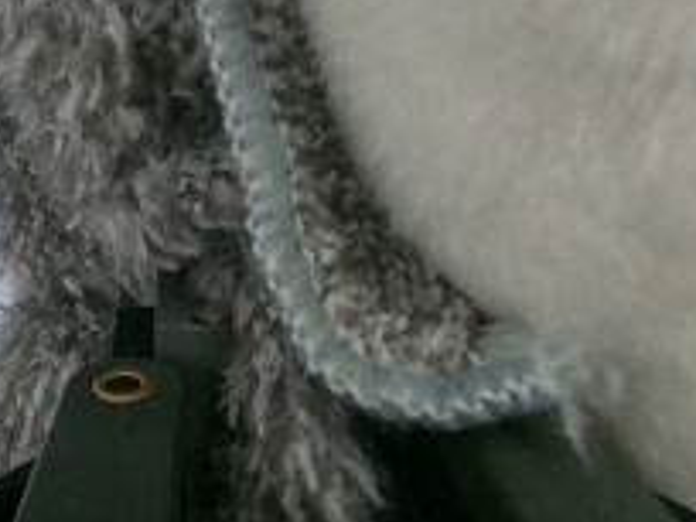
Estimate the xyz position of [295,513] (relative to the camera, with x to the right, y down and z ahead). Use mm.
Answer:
(-5, 24, 73)

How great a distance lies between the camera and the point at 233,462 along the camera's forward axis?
7.7 centimetres

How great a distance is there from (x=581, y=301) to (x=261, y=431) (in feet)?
0.109

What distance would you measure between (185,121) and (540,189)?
0.138ft

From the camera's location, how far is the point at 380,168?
8.1 cm

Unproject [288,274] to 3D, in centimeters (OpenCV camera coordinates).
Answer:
(-0.6, 0.1, 7.6)

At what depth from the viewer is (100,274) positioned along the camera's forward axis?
0.302ft

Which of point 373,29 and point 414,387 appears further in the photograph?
point 373,29

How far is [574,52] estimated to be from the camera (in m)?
0.085

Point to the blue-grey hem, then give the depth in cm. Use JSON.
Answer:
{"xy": [254, 141], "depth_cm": 7.8}

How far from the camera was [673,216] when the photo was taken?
0.088m

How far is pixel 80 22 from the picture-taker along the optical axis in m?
0.085

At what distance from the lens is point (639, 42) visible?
0.084 metres

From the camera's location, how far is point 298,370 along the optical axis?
0.250 ft

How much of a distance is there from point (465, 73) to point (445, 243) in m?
0.024

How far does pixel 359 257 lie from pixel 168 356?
0.075 ft

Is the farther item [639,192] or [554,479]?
[639,192]
